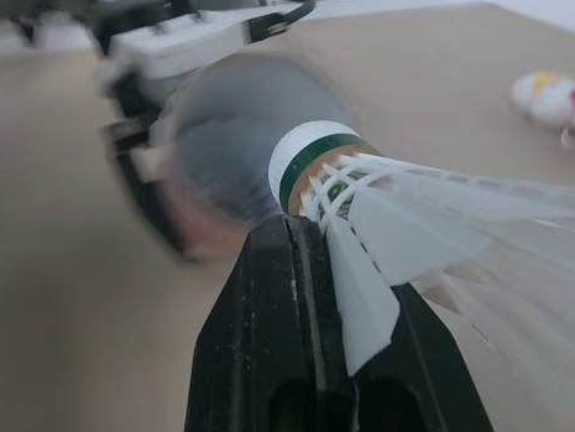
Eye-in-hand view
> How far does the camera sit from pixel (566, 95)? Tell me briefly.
Approximately 40.3 cm.
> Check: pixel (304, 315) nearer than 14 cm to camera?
yes
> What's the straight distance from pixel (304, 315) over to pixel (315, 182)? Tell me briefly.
It's about 3.8 cm.
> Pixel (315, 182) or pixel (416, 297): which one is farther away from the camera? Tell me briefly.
That would be pixel (315, 182).
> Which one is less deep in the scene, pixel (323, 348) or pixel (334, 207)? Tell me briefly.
Pixel (323, 348), I think.
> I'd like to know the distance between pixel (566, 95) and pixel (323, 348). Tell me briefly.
My estimate is 42.4 cm.
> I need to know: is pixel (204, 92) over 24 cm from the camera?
no
